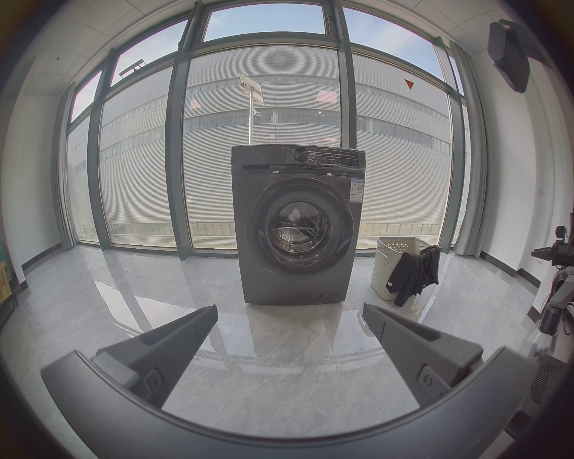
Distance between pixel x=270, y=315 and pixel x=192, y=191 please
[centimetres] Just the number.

121.2

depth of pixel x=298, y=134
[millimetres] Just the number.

1119

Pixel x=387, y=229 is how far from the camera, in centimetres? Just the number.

139.8

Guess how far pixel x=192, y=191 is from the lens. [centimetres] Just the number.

125.7

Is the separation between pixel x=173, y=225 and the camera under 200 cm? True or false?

True

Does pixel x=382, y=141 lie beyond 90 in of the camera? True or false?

False

